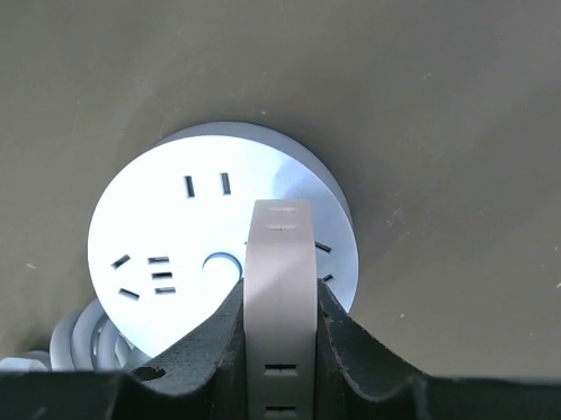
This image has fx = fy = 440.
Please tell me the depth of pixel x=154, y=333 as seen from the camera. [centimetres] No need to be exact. Around 17 centimetres.
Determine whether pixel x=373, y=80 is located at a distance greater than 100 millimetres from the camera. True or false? true
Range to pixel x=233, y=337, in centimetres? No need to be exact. It's about 9 centimetres away.
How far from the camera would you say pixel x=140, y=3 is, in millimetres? It's 161 millimetres away.
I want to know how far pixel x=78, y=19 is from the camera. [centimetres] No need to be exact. Somewhere near 17 centimetres.
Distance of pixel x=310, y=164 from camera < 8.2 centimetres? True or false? false
